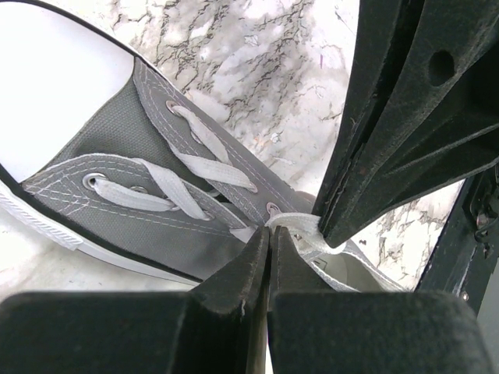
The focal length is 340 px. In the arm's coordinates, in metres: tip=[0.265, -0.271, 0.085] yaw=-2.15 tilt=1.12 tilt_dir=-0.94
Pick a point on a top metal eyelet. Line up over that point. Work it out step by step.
Top metal eyelet: pixel (90, 178)
Going straight down, the gripper lands at: (206, 233)
Error right in the image ≈ -0.069 m
Error up in the image ≈ 0.021 m
Image right, in the arm's axes = (cos(yaw), sin(yaw)) = (cos(-2.15), sin(-2.15)) = (-0.547, -0.837)
Image up, in the arm's axes = (-sin(yaw), cos(yaw)) = (0.837, -0.547)
Move = error right × image right + error up × image up = -0.069 × (-0.547, -0.837) + 0.021 × (0.837, -0.547) = (0.055, 0.046) m
New position = tip + move = (0.265, -0.271) + (0.055, 0.046) = (0.320, -0.225) m
Length of the move = √(0.055² + 0.046²) = 0.072 m
Already lined up (within 0.02 m)? 0.072 ≥ 0.02, so no
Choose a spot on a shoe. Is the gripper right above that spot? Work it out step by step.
Shoe: pixel (90, 148)
Going straight down, the gripper lands at: (206, 233)
Error right in the image ≈ -0.070 m
Error up in the image ≈ 0.033 m
Image right, in the arm's axes = (cos(yaw), sin(yaw)) = (cos(-2.15), sin(-2.15)) = (-0.547, -0.837)
Image up, in the arm's axes = (-sin(yaw), cos(yaw)) = (0.837, -0.547)
Move = error right × image right + error up × image up = -0.070 × (-0.547, -0.837) + 0.033 × (0.837, -0.547) = (0.066, 0.041) m
New position = tip + move = (0.265, -0.271) + (0.066, 0.041) = (0.331, -0.230) m
Length of the move = √(0.066² + 0.041²) = 0.078 m
Lined up (within 0.02 m)? 0.078 ≥ 0.02, so no
